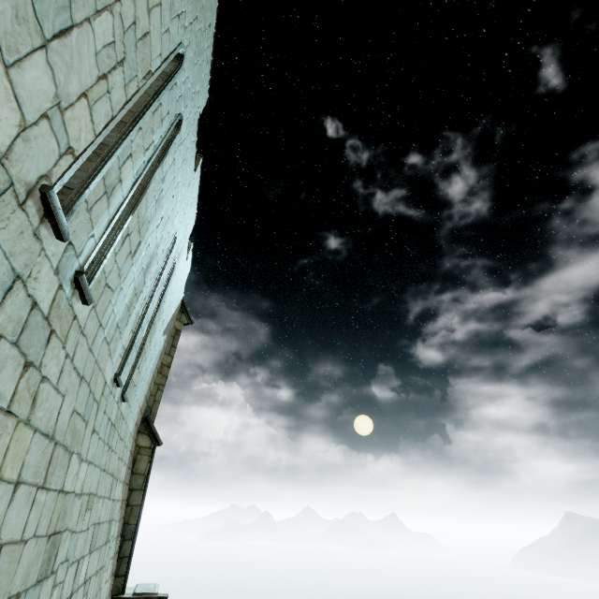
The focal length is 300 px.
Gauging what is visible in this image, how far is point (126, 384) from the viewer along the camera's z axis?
6078mm

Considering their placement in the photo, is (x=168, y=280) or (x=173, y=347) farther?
(x=173, y=347)

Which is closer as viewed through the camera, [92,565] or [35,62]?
[35,62]

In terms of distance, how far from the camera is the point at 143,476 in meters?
8.62

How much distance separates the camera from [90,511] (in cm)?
432

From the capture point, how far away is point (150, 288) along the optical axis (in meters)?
5.93

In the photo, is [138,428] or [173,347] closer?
[138,428]

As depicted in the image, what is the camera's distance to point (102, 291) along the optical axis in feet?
11.8

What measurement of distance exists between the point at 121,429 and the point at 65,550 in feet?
9.30

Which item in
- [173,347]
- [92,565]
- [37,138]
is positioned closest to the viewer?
[37,138]

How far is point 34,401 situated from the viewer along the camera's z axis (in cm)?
228

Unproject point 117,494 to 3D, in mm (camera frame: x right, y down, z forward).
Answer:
(-3984, 4271, 6555)

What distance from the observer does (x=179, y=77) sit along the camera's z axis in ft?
14.5

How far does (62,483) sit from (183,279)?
26.5 feet

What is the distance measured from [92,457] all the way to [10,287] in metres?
3.38

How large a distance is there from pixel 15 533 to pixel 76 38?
354 cm

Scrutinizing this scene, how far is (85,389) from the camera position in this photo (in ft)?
11.5

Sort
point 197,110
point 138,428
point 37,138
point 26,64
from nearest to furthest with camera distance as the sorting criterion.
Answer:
point 26,64 < point 37,138 < point 197,110 < point 138,428

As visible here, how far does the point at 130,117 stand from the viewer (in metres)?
3.26

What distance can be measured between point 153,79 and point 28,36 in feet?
6.98

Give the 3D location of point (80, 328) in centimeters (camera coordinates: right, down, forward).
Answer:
(-228, 30, 313)

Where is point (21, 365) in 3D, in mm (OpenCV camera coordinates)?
(-1882, 448, 2031)

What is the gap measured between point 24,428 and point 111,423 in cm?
341
